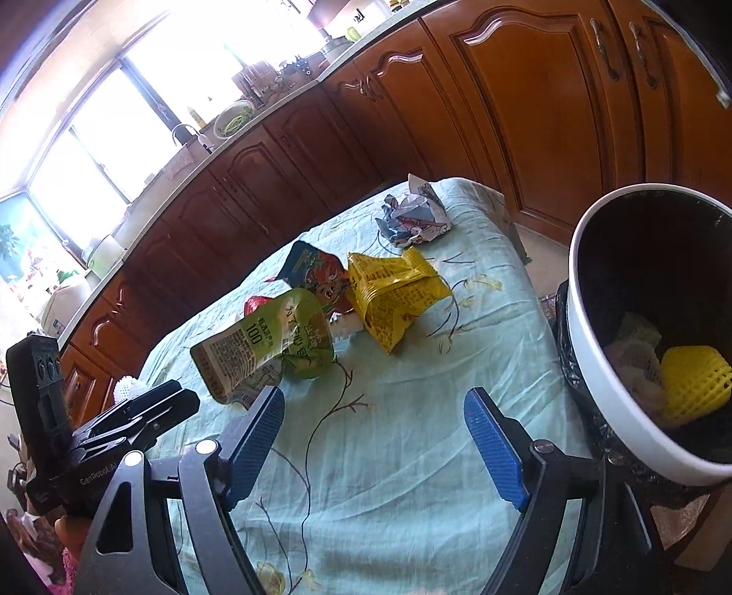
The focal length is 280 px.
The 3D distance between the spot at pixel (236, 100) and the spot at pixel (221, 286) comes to 1.236 m.
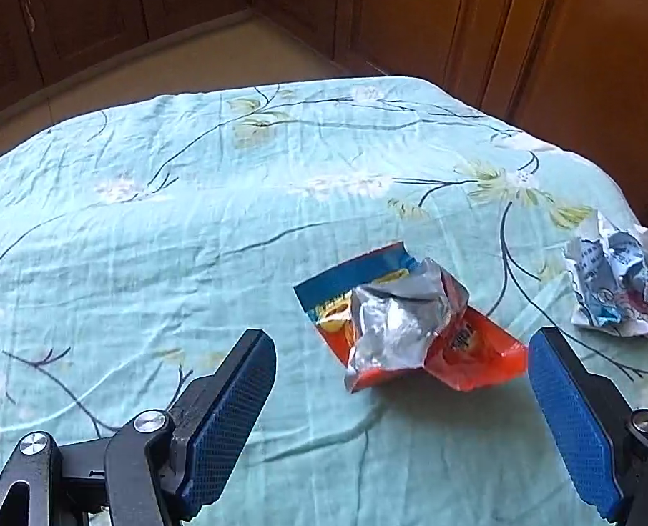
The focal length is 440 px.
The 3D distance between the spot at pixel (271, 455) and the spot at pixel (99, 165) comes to 0.275 m.
